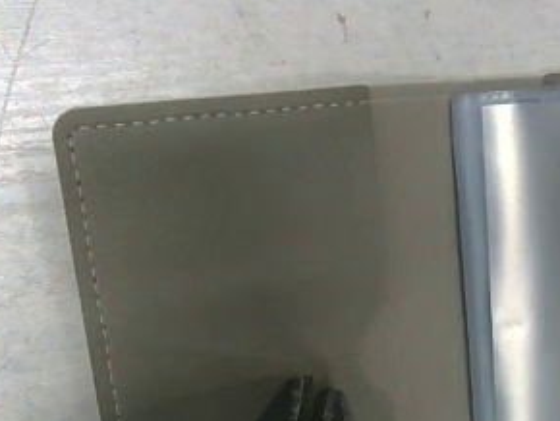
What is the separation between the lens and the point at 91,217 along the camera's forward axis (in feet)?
0.48

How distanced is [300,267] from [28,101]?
0.194ft

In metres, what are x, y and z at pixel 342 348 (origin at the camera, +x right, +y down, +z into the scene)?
(0.013, 0.029, 0.155)

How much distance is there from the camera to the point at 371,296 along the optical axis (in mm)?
156

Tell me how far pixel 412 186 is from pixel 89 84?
0.07m

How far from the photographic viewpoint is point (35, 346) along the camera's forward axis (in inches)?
5.73

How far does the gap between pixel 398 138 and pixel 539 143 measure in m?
0.03

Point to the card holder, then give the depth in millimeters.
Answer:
[219,279], 150 millimeters

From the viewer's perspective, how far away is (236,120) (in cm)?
15.2

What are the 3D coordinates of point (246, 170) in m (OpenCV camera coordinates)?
(-0.006, -0.007, 0.152)

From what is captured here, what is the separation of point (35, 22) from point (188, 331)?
6.3cm

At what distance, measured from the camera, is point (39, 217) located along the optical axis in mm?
146

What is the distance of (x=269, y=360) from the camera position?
0.15m

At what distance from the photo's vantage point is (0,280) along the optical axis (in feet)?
0.47

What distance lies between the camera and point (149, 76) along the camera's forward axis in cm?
15.0
